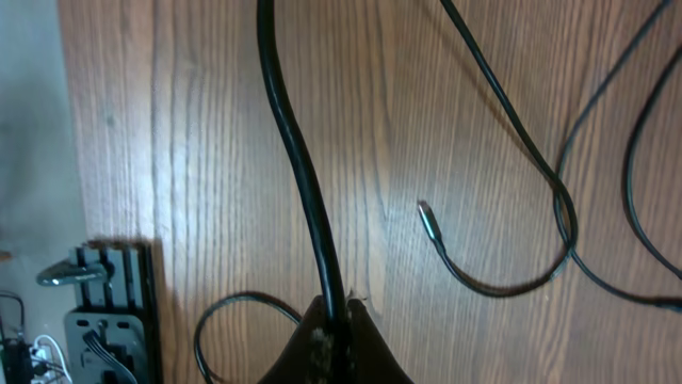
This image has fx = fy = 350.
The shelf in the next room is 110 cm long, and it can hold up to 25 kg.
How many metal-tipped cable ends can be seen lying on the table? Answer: There is one metal-tipped cable end on the table.
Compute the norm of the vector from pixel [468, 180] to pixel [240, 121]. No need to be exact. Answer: About 190 mm.
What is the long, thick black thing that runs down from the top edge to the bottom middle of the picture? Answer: It looks like a thick black cable.
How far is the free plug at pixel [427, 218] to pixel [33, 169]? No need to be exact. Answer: About 1227 mm.
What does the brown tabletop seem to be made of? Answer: It seems to be made of wood, or something with a wood-grain finish.
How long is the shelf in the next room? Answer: The shelf in the next room is 110 cm long.
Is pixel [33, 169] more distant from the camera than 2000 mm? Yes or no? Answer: No.
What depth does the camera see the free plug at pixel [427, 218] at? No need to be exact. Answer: About 285 mm.
